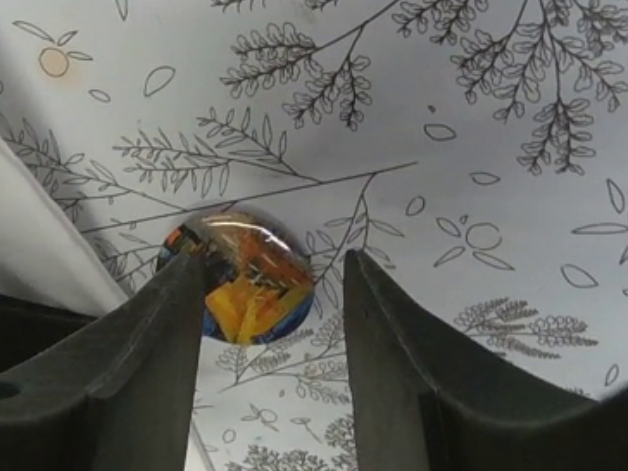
Which sits closer to the camera, point <332, 332> or point <489, 373>, in this frame? point <489, 373>
Which sits closer to the camera, point <99, 439> or point <525, 316>, in this frame? point <99, 439>
Which sits closer to the camera, point <506, 64> or point <251, 233>, in this frame? point <506, 64>
